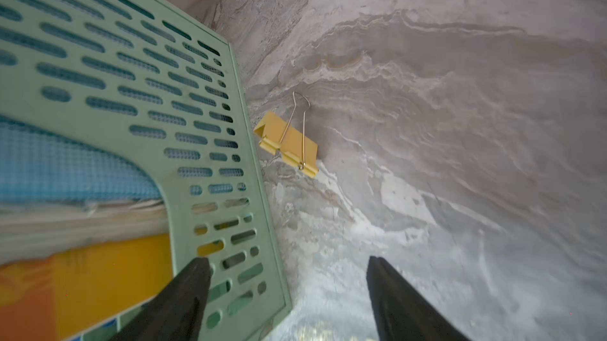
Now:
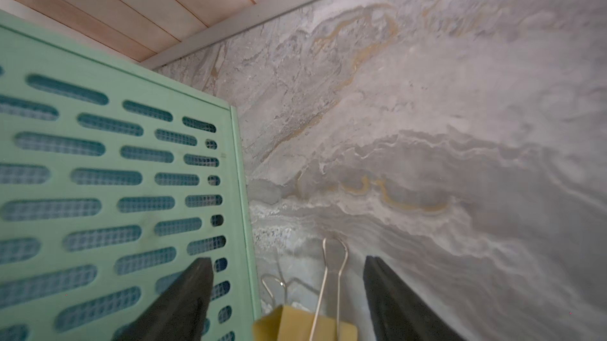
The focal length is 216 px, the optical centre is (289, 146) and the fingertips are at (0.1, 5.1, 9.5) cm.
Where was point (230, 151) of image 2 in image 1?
[230, 70]
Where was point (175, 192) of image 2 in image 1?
[198, 81]
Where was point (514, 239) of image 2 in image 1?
[390, 61]
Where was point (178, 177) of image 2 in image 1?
[199, 73]
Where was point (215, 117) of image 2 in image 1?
[218, 47]
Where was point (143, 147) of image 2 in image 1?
[176, 49]
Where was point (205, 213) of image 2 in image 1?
[218, 99]
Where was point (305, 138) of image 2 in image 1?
[281, 48]
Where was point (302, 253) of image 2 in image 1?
[284, 118]
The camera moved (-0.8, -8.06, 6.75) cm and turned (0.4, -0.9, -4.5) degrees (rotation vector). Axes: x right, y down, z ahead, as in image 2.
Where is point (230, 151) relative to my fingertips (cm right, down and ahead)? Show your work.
In image 1: (230, 70)
Lens distortion: small, but non-square pixels can throw off triangulation
Estimated depth ≈ 16.0 cm
Right of the camera = (x - centre x) × depth / focal length = (230 - 289) × 16.0 / 216 = -4.4 cm
Down from the camera = (y - centre y) × depth / focal length = (151 - 146) × 16.0 / 216 = 0.4 cm
From the fingertips = (right, down, depth) - fingertips = (-4.4, 0.4, 16.0) - (0.1, 5.1, 9.5) = (-4.5, -4.7, 6.5) cm
Between the fingers? no
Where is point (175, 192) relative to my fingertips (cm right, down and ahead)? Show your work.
In image 1: (198, 81)
Lens distortion: small, but non-square pixels can throw off triangulation
Estimated depth ≈ 11.8 cm
Right of the camera = (x - centre x) × depth / focal length = (175 - 289) × 11.8 / 216 = -6.2 cm
Down from the camera = (y - centre y) × depth / focal length = (192 - 146) × 11.8 / 216 = 2.5 cm
From the fingertips = (right, down, depth) - fingertips = (-6.2, 2.5, 11.8) - (0.1, 5.1, 9.5) = (-6.3, -2.6, 2.3) cm
Between the fingers? no
